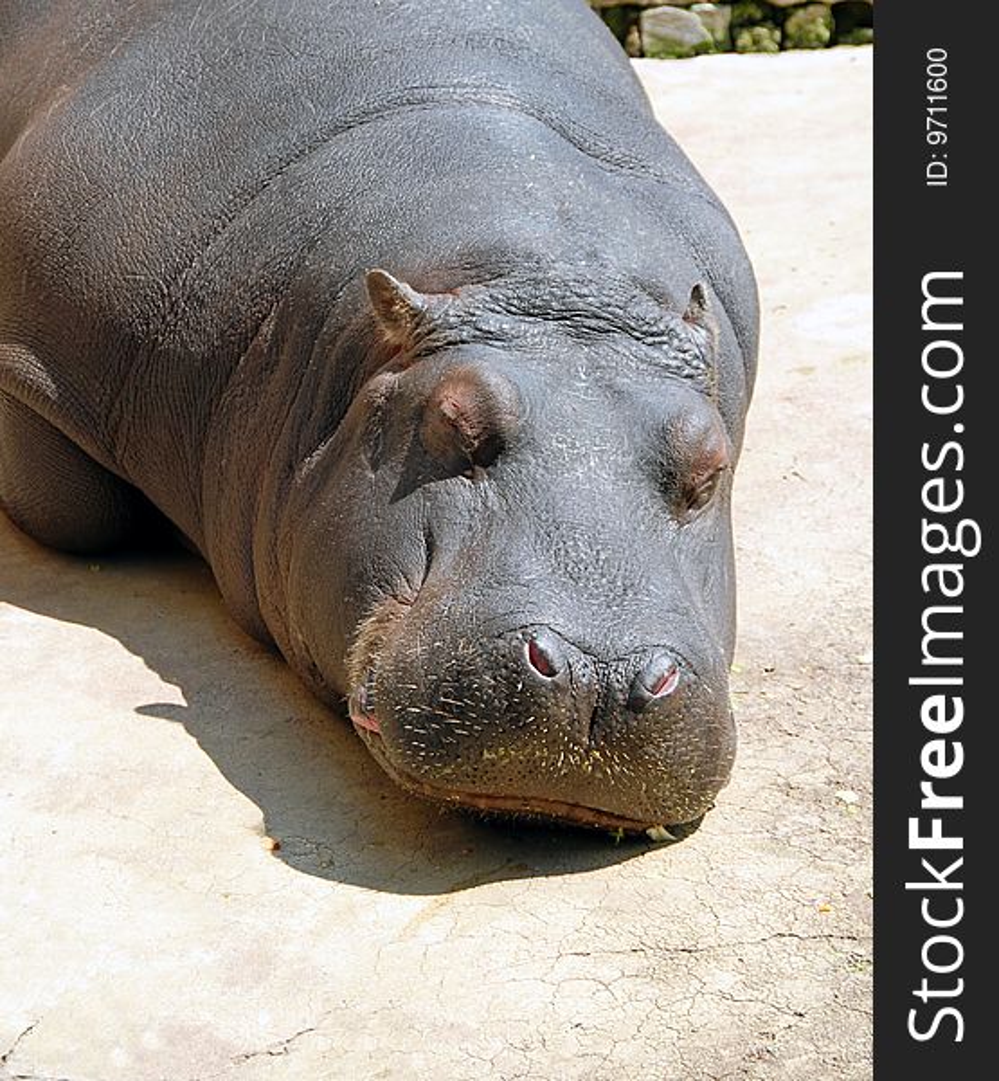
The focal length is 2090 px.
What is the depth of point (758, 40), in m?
13.422
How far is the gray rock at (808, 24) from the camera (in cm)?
1348.4
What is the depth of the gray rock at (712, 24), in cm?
1329.7
